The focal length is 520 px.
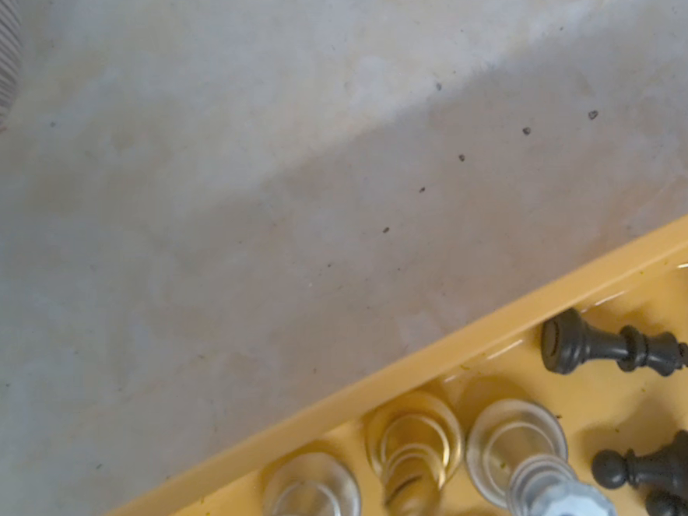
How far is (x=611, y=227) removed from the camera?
0.518 feet

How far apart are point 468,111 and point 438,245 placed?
0.04 m

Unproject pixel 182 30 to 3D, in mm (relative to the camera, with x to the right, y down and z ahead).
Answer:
(-50, -69, 174)

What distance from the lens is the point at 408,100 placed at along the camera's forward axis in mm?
166

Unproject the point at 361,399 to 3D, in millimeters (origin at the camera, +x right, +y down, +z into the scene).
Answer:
(4, 25, 102)

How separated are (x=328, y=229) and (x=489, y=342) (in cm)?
7.9

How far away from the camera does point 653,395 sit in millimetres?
153

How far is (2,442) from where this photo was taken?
0.18 metres

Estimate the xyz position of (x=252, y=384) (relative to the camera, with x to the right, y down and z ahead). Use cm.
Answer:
(-2.7, 3.7, 16.9)

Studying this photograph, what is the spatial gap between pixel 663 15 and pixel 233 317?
6.57 inches

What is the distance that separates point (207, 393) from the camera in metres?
0.17

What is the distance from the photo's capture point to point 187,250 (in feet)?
0.56

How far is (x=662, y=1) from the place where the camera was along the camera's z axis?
15.7 cm

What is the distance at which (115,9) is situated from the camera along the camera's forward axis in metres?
0.18

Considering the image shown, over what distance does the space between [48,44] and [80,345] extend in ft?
0.29

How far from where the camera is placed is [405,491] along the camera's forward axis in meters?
0.14

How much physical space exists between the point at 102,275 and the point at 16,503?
6.9 cm

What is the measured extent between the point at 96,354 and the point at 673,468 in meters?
0.18
